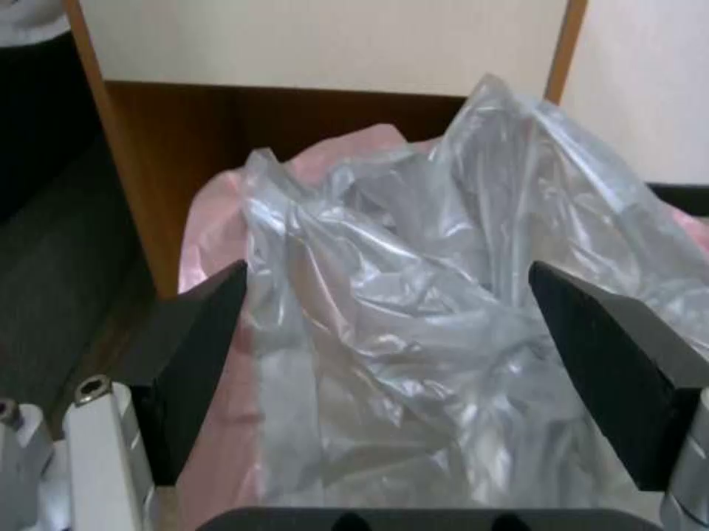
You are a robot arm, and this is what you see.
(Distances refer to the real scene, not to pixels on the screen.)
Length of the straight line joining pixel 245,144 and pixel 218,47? 35.9 centimetres
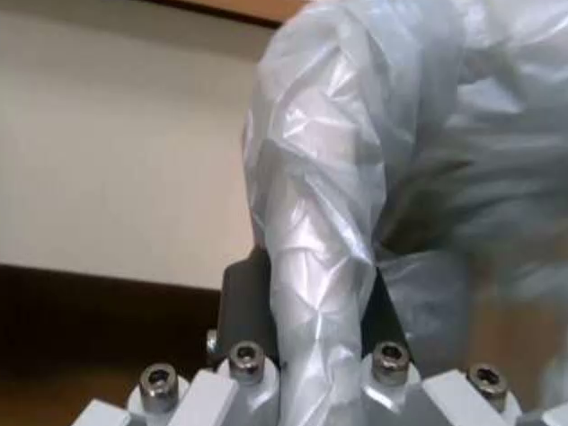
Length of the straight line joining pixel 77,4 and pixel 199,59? 7.3 centimetres
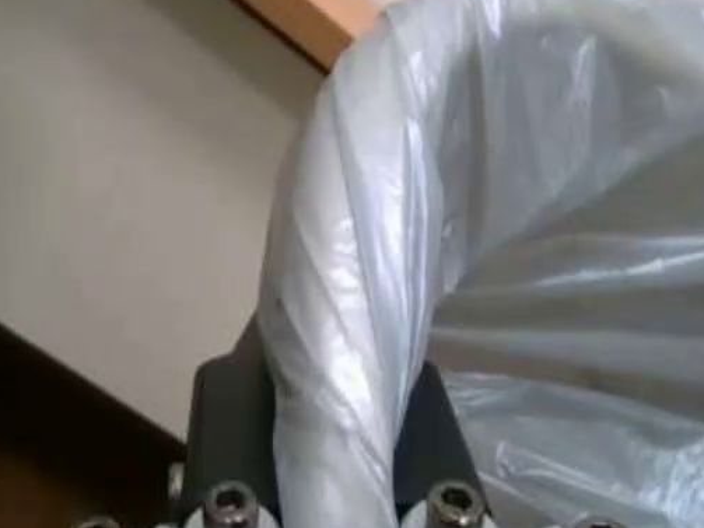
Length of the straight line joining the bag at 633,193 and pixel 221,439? 9.7 centimetres
